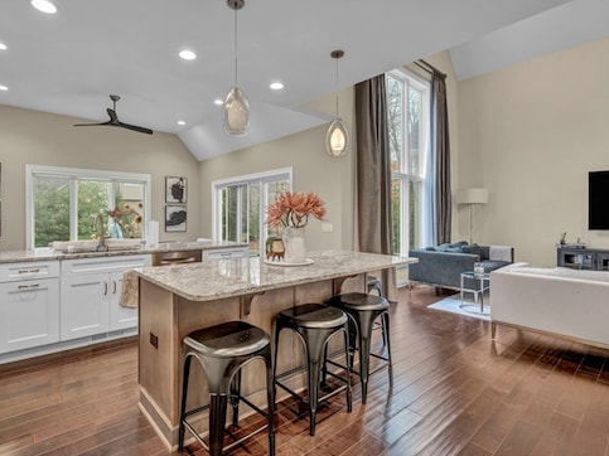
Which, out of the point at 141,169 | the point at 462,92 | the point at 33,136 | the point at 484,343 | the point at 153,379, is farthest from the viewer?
the point at 462,92

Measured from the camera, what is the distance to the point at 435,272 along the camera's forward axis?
5.61 m

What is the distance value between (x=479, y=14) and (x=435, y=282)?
13.4 ft

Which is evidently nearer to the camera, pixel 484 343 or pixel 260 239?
pixel 484 343

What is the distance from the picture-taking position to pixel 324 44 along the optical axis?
105 inches

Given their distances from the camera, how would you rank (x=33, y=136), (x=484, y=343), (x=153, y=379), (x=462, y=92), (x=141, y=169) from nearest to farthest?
(x=153, y=379) → (x=484, y=343) → (x=33, y=136) → (x=141, y=169) → (x=462, y=92)

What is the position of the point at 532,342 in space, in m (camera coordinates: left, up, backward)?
(-2.29, -1.15, -3.74)

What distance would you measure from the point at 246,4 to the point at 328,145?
1.39m

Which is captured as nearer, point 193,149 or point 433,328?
point 433,328

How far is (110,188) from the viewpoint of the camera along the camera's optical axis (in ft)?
19.1

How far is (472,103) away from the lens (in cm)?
781

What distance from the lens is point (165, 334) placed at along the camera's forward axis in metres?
1.91

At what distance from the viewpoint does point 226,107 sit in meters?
2.36

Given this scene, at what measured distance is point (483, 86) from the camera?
7.66 m

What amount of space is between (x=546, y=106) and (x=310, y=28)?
6493 millimetres

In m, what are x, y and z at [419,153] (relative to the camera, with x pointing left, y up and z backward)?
(-2.29, 1.55, -7.14)

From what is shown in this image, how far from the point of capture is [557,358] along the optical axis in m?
3.34

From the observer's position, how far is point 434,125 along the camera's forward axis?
7.07 metres

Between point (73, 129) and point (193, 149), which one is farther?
point (193, 149)

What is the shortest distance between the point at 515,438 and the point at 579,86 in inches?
274

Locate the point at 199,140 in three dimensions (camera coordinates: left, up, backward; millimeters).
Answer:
(2078, 1725, -6381)

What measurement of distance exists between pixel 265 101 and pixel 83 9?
7.09ft

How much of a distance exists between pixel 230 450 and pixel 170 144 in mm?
5993
